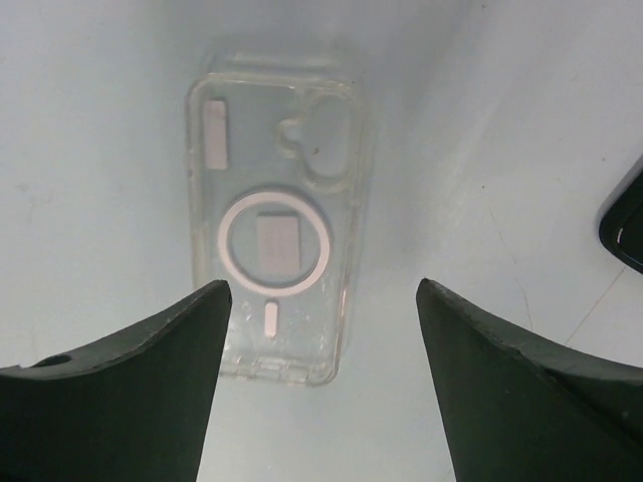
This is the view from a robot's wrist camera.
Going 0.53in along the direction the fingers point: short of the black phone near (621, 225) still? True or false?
true

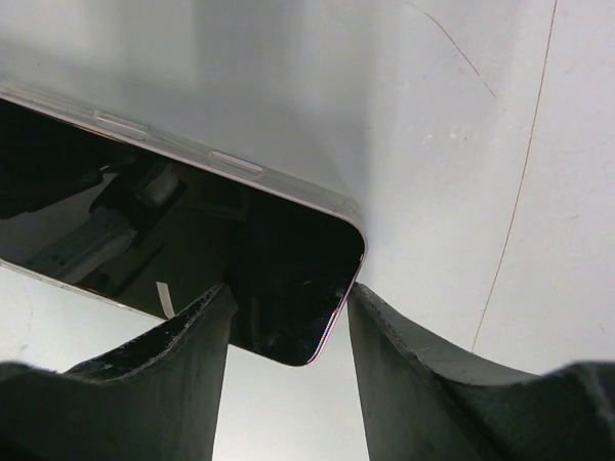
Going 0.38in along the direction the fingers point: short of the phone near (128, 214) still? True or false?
true

